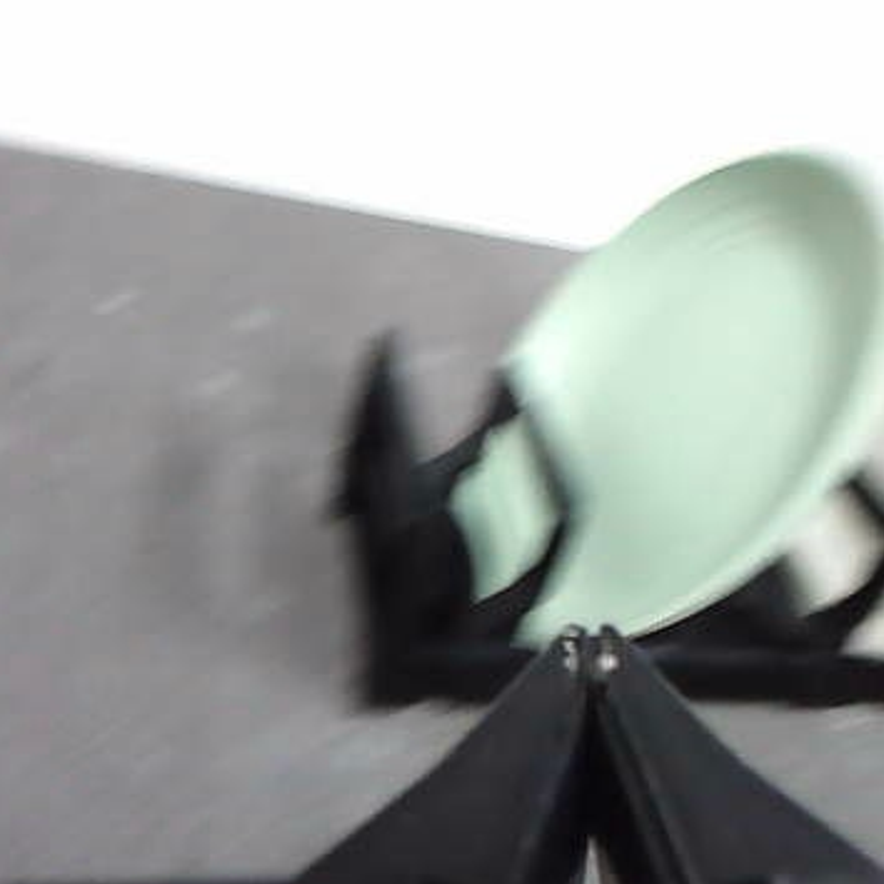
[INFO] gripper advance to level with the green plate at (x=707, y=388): 0.285 meters.
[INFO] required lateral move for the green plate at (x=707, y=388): Right.
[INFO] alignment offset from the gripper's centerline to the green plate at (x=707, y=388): Right by 0.045 meters; down by 0.059 meters.
